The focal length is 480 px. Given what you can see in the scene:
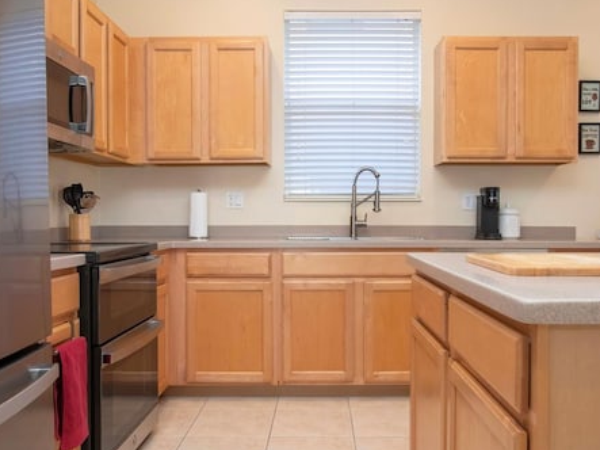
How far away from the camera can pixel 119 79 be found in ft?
9.88

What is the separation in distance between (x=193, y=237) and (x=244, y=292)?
0.67 meters

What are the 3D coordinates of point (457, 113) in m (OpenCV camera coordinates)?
(0.99, -0.70, 2.99)

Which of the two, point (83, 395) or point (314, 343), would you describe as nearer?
point (83, 395)

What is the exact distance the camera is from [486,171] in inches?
129

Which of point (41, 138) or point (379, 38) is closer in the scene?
point (41, 138)

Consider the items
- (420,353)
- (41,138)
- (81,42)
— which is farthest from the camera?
(81,42)

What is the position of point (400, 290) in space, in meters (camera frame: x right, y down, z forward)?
(0.59, 0.38, 2.78)

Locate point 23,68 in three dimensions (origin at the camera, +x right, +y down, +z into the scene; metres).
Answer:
(-0.61, -0.35, 1.14)

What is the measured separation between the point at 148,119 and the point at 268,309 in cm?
141

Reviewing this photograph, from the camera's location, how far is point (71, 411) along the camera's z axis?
5.01 ft

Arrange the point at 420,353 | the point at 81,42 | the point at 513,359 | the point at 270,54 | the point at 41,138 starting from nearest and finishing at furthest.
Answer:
the point at 513,359 → the point at 41,138 → the point at 420,353 → the point at 81,42 → the point at 270,54

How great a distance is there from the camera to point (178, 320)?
2.85 meters

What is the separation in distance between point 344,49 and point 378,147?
2.35 feet

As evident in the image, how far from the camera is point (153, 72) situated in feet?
10.2

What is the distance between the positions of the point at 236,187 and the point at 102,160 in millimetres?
852

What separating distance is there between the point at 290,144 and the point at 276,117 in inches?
8.0

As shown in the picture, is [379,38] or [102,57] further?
[379,38]

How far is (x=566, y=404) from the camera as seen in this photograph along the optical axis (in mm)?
728

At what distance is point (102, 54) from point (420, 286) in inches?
88.7

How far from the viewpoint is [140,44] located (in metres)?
3.12

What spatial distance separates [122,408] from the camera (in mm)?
2020

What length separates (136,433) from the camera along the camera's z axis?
2130 mm
